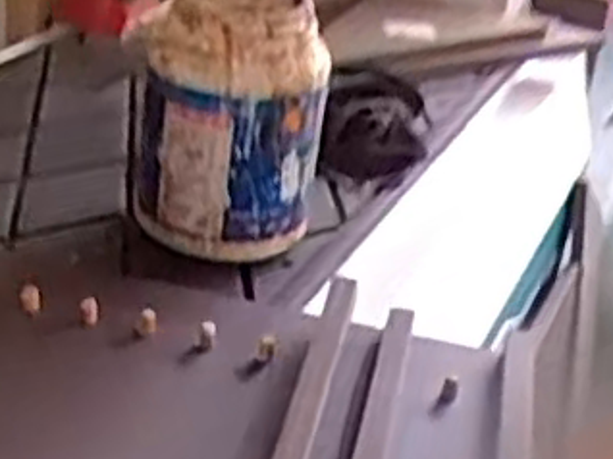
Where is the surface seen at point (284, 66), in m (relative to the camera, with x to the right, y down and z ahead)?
(-0.016, -0.119, 0.848)

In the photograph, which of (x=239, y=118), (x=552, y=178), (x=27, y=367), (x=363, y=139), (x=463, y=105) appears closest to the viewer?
(x=27, y=367)

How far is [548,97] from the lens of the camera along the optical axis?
1.416 m

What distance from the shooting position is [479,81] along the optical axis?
52.05 inches

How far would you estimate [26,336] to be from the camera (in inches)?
29.34

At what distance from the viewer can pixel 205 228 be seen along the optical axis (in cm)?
86.8

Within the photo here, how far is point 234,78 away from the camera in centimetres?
83.1

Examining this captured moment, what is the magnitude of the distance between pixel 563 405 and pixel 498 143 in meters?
0.413

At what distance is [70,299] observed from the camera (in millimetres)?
787

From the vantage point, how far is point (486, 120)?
4.358 feet

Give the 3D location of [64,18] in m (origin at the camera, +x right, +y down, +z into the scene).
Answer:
(-0.250, -0.218, 1.195)

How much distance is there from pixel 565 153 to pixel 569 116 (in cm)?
4.7

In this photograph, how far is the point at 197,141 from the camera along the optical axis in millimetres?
839

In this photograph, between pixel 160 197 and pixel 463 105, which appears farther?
pixel 463 105

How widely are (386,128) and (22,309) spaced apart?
1.487 feet

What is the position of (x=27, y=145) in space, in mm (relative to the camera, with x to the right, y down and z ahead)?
(-250, -75, 1037)

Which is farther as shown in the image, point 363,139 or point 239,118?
point 363,139

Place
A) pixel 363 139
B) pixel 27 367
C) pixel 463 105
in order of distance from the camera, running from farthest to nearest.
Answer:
pixel 463 105
pixel 363 139
pixel 27 367

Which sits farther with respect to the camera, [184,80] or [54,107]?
[54,107]

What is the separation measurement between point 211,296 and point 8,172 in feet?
0.932

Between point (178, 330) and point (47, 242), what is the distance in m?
0.187

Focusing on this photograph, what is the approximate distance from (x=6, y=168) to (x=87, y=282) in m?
0.226

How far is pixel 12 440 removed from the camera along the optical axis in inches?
26.59
